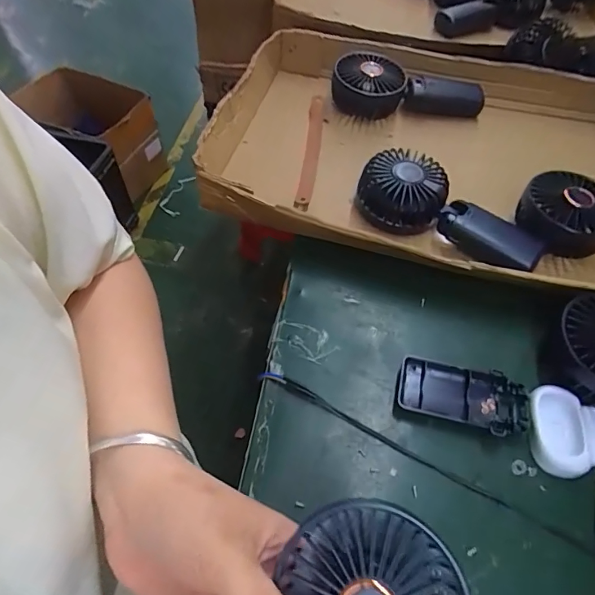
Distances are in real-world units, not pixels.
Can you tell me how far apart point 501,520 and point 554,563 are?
1.47 inches

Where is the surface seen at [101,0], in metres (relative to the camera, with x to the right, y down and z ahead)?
(-0.927, -1.403, 2.052)

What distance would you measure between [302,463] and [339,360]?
0.288 ft

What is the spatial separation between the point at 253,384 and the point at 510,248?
0.861 metres

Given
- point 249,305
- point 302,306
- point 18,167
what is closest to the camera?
point 18,167

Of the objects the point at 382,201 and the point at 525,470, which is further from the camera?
the point at 382,201

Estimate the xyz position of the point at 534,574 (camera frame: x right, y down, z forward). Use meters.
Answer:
(0.151, 0.176, 0.277)

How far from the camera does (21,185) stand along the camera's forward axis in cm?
23.5

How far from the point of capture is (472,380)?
1.114ft

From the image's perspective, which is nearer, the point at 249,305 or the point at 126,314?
the point at 126,314

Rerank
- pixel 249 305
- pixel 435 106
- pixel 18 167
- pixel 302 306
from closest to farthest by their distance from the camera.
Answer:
pixel 18 167, pixel 302 306, pixel 435 106, pixel 249 305

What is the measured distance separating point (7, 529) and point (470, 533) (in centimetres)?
26.8

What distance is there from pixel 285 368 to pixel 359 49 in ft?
1.407

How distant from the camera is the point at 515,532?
0.291m

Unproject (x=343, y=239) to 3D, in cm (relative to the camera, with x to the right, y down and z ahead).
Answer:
(4.3, -5.3, 39.9)

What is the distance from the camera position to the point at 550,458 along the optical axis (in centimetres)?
30.9

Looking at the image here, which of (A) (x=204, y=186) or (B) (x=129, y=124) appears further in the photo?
(B) (x=129, y=124)

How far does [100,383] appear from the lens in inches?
10.40

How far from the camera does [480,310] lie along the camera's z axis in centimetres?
38.6

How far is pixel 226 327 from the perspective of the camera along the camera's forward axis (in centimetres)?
120.9

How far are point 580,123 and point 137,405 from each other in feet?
1.948

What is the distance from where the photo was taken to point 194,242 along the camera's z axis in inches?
54.98

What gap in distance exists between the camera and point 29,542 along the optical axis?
0.206 meters
